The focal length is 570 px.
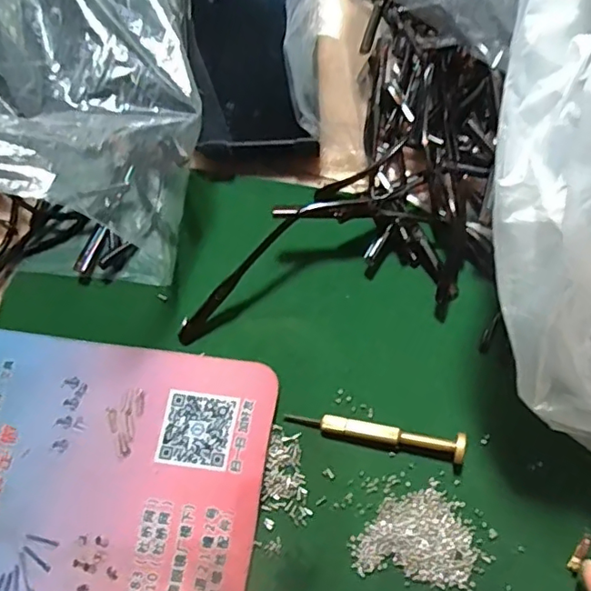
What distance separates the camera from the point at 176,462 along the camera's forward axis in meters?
0.295

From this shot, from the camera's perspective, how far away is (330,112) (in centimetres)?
34.7

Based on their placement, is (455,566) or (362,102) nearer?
(455,566)

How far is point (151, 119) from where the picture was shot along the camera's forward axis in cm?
28.7

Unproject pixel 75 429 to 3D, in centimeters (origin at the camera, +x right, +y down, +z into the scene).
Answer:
(-11.8, 7.2, 30.9)

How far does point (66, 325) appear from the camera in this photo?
33.1 centimetres

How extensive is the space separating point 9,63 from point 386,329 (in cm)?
22.2

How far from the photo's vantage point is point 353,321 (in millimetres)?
318

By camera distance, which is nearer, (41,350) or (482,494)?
(482,494)

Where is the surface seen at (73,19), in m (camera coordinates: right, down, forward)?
(-0.105, -0.131, 0.289)

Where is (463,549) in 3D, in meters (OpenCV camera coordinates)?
(0.083, 0.127, 0.269)

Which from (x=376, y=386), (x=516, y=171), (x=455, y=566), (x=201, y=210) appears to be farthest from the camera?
(x=201, y=210)

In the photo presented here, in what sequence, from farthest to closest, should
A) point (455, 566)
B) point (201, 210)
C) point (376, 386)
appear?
1. point (201, 210)
2. point (376, 386)
3. point (455, 566)

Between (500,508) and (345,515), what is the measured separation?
0.079 metres

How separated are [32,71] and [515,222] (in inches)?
8.91

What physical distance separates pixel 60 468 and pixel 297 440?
12.6 centimetres

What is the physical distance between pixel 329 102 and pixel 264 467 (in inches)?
8.42

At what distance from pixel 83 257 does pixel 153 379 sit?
8.3 cm

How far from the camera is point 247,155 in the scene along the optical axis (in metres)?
0.349

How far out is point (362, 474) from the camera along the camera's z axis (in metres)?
0.287

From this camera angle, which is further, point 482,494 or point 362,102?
point 362,102

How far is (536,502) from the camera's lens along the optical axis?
275 millimetres

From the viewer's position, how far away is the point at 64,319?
13.05 inches
